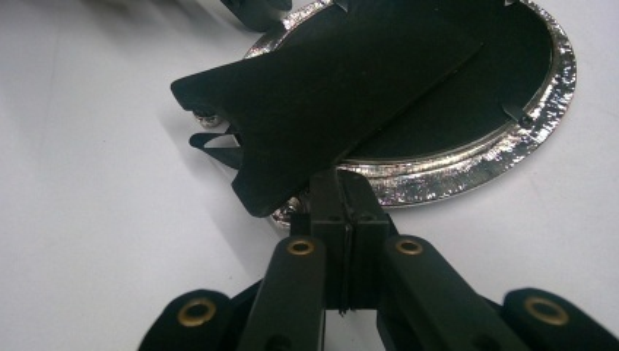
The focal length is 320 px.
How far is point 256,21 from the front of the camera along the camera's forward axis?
0.508 feet

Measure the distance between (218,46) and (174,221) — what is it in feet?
0.307

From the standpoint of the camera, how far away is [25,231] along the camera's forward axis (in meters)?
0.109

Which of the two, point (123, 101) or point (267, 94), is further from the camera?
point (123, 101)

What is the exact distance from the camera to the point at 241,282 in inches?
3.99

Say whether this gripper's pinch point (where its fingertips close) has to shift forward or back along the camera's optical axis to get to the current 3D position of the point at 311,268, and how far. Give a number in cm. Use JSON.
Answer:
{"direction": "back", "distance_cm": 5.3}

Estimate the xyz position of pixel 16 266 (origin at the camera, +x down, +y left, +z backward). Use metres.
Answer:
(0.030, 0.095, -0.103)

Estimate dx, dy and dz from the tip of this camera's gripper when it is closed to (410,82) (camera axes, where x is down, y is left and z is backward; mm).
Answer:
(-42, -30, -8)

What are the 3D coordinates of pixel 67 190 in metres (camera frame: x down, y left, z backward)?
(0.006, 0.090, -0.117)

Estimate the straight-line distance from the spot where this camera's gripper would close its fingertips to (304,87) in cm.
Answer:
4.0

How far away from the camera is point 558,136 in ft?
0.441

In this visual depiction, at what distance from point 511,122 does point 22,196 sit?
17.6 cm

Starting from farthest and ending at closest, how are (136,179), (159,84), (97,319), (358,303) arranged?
(159,84), (136,179), (97,319), (358,303)

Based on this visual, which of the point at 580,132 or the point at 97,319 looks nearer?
the point at 97,319

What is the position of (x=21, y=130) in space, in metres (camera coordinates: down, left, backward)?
(-0.018, 0.119, -0.130)

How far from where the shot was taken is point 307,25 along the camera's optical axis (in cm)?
15.8

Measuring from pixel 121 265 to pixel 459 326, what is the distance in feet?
0.335

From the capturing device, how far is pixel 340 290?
7.3cm

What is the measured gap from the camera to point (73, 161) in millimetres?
123

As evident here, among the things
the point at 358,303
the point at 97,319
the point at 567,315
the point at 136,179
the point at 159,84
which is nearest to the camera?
the point at 567,315

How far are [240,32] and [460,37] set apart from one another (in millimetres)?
107

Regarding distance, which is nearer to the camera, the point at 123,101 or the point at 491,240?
the point at 491,240

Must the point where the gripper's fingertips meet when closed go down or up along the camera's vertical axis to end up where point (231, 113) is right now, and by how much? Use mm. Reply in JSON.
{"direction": "up", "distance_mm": 26}

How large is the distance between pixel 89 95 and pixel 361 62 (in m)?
0.120

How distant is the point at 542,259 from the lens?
0.107m

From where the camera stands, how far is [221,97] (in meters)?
0.105
